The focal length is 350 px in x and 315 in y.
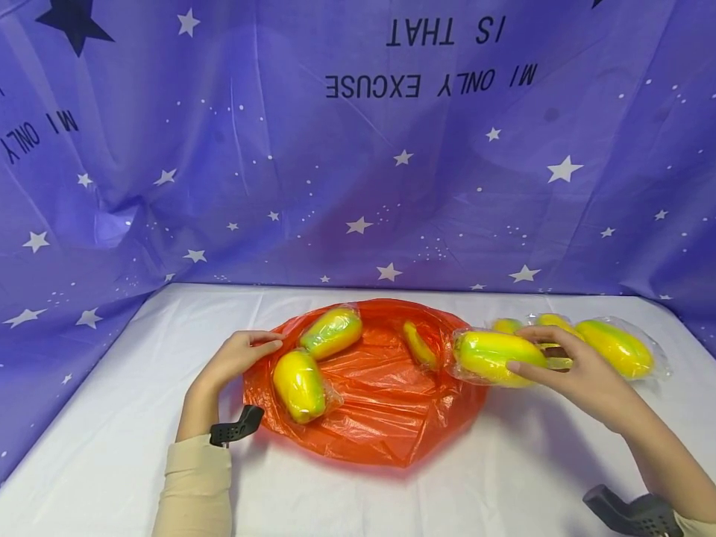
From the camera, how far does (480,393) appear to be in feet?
1.552

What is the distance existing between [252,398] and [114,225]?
345 millimetres

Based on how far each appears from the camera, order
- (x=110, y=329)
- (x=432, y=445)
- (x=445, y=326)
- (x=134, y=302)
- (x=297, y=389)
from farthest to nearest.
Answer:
(x=134, y=302) > (x=110, y=329) > (x=445, y=326) > (x=297, y=389) > (x=432, y=445)

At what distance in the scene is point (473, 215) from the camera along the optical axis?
59.1 centimetres

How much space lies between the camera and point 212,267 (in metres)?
0.697

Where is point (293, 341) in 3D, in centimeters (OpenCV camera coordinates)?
(-10.3, 13.0, 55.0)

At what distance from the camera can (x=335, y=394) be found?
0.471 metres

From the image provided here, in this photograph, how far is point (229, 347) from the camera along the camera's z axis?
471 millimetres

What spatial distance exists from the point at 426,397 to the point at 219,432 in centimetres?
28.4

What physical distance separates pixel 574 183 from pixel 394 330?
37.2cm

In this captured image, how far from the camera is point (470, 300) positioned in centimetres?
70.3

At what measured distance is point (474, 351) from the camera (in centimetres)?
42.2

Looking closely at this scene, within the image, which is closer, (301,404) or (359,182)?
(301,404)

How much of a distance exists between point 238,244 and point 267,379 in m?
0.286

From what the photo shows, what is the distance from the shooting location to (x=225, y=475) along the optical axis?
1.225 ft

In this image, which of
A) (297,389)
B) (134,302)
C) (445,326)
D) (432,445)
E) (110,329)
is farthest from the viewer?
(134,302)

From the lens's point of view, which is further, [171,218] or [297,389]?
[171,218]

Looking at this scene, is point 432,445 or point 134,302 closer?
point 432,445

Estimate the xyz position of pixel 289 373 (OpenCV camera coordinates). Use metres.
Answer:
(-0.096, 0.164, 0.487)

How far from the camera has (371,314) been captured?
60.4cm

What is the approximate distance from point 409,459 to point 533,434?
19.3 centimetres

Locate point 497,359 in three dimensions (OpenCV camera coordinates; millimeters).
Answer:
(160, 117, 415)

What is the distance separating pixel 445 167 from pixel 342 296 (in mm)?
338
